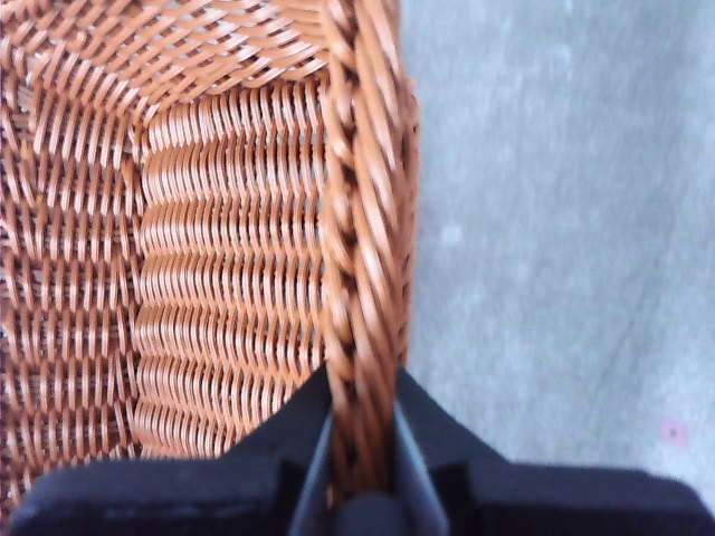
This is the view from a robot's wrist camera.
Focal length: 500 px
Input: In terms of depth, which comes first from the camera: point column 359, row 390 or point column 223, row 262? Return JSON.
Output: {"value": "point column 359, row 390"}
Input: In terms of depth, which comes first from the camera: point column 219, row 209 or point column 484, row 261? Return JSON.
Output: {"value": "point column 219, row 209"}
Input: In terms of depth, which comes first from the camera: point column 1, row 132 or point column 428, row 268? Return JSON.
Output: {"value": "point column 1, row 132"}
